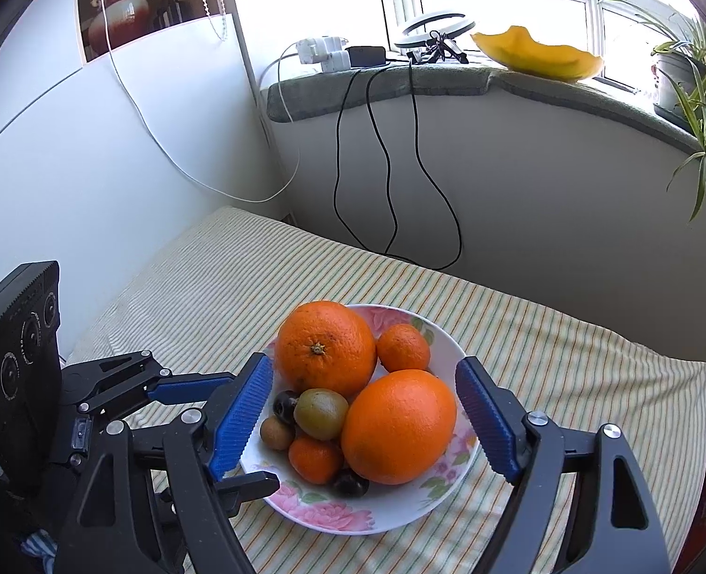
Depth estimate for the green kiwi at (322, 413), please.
It's about 152 millimetres away.
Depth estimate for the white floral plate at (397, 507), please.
It's about 132 millimetres away.
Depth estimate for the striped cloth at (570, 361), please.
It's about 187 millimetres away.
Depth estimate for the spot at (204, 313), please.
It's about 314 millimetres away.
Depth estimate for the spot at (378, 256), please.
It's about 326 millimetres away.
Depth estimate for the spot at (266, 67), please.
It's about 447 millimetres away.
